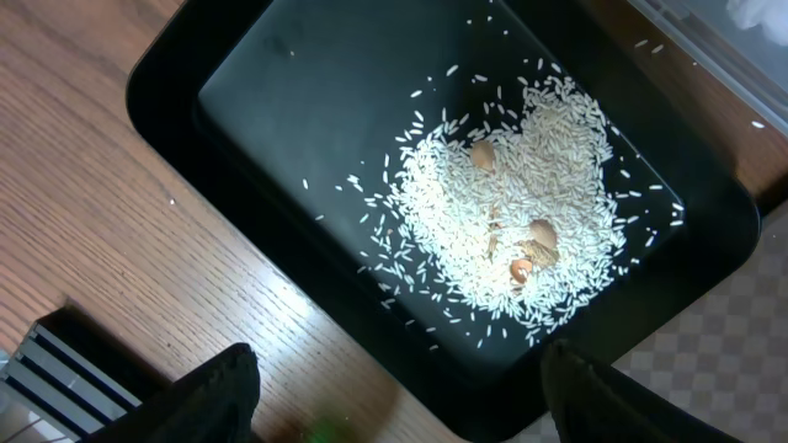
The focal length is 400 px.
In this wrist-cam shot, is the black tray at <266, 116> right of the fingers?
No.
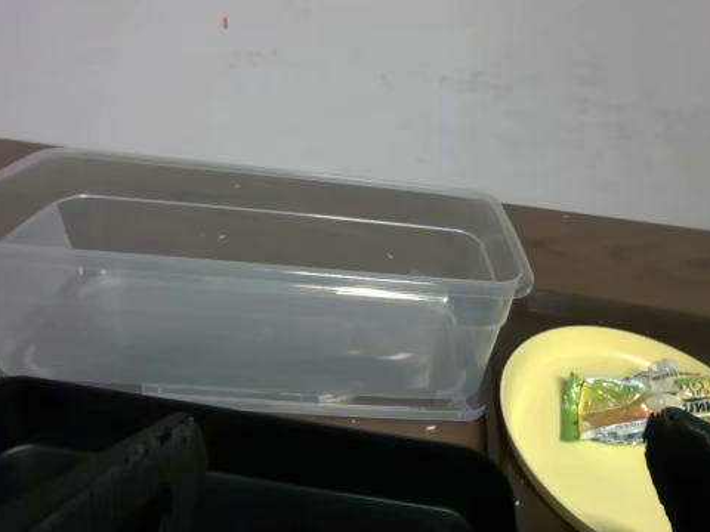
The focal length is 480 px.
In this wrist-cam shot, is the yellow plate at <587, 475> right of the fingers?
Yes.
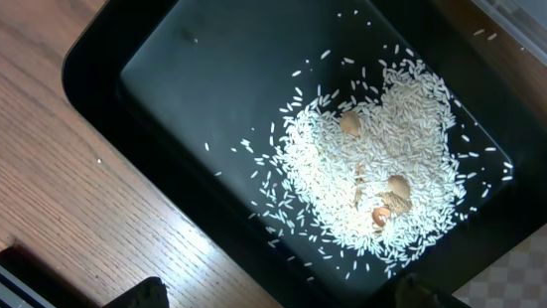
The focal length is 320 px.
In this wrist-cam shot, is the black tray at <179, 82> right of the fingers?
No.
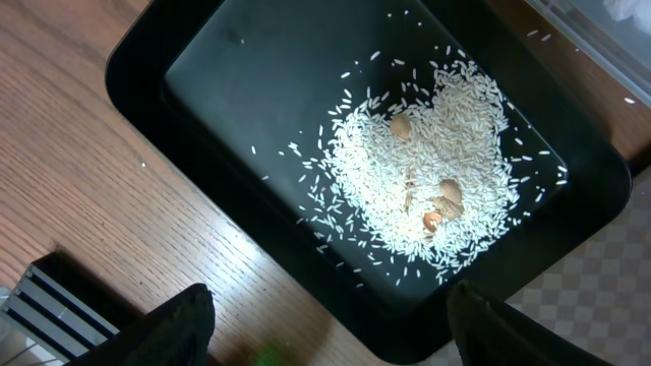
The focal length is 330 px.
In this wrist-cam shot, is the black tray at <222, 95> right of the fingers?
No.
